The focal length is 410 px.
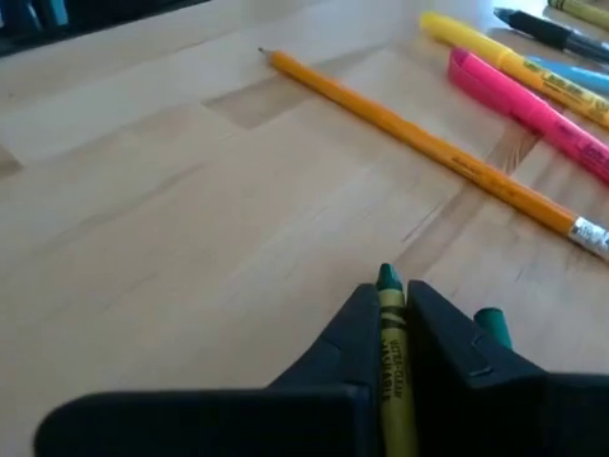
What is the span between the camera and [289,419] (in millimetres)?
36

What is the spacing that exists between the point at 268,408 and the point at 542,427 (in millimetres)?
25

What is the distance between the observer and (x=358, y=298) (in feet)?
0.308

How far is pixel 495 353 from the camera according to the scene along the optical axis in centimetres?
6.4

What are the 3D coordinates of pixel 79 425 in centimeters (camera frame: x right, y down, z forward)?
(-2.0, 1.8, 3.9)

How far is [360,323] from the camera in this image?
8.0cm

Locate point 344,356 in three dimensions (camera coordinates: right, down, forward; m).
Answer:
(0.007, 0.021, 0.067)

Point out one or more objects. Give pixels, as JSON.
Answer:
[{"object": "green crayon", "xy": [387, 333]}]

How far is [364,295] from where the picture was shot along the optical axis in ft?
0.313

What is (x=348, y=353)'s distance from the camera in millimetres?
68

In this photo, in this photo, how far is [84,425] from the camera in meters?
0.039

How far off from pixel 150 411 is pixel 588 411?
38mm

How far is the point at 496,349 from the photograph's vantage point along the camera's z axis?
64 mm
